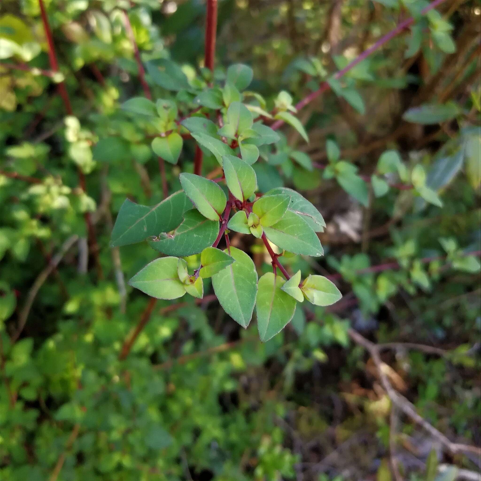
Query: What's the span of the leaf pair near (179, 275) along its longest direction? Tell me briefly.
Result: The span of the leaf pair near (179, 275) along its longest direction is 3.9cm.
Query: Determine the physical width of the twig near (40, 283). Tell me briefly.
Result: The true width of the twig near (40, 283) is 0.6cm.
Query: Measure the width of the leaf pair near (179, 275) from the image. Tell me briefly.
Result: A grasp on the leaf pair near (179, 275) requires a jaw opening of about 1.4cm.
